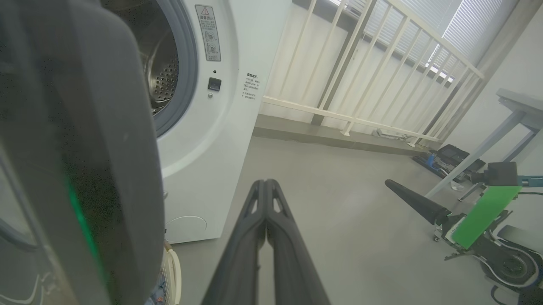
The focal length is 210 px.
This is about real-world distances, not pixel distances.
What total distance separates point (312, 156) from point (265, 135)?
335mm

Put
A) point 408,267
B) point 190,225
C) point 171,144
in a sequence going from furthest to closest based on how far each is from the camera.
point 408,267
point 190,225
point 171,144

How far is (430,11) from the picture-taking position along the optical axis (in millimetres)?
1325

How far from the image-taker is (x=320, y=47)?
1.23 meters

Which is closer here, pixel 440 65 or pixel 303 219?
pixel 303 219

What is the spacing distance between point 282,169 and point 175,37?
872mm

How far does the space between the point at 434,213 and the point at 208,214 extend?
0.46m

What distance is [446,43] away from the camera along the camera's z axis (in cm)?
135.7

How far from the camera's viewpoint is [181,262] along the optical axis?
53.2 cm

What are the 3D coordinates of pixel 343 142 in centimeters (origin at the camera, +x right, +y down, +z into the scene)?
(54.8, -3.8, 159.8)

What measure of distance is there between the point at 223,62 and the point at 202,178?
0.803ft

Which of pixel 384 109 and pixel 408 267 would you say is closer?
pixel 408 267

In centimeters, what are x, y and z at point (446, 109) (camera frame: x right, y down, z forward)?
(149.6, -32.3, 175.9)

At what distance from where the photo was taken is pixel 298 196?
95.9 cm

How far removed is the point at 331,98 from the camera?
4.614 ft

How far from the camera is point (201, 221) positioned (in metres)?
0.53

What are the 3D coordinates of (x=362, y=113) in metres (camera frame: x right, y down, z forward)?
(0.659, -0.247, 1.517)

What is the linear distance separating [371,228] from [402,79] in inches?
43.08

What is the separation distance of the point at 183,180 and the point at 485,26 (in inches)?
94.85

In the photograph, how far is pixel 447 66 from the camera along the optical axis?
1499mm

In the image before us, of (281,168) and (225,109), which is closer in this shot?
(225,109)

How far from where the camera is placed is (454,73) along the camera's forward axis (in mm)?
1557

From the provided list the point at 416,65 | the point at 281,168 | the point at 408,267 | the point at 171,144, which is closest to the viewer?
the point at 171,144
